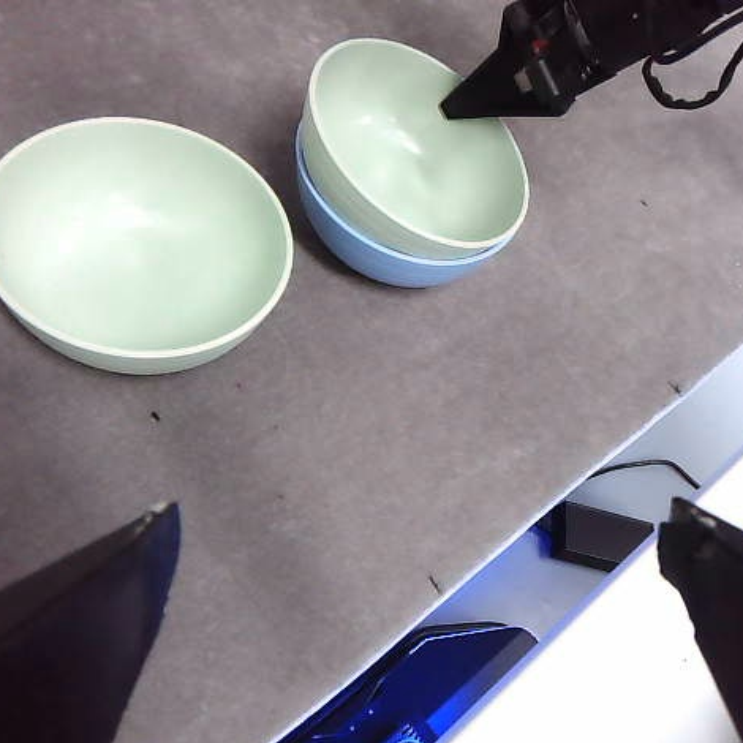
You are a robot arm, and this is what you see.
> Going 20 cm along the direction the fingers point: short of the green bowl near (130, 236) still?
Yes.
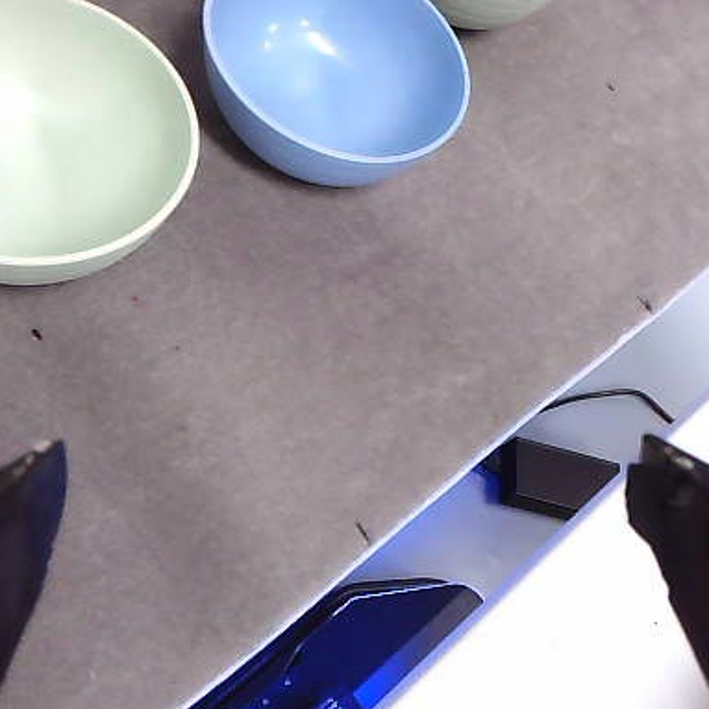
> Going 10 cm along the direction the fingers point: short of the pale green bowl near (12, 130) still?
Yes.
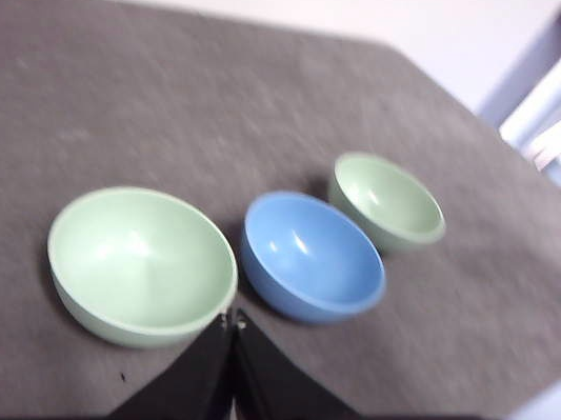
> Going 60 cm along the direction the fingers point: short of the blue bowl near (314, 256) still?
No.
